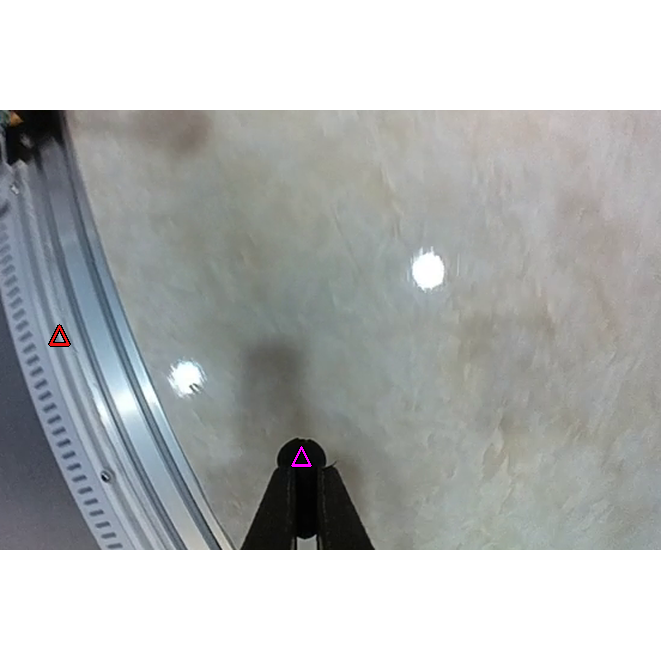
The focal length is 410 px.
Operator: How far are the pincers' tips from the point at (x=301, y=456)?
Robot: 0.7 cm
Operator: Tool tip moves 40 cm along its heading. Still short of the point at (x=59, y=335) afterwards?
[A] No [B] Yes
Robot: [A] No
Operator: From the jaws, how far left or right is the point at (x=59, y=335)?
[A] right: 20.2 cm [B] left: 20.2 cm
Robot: [B] left: 20.2 cm
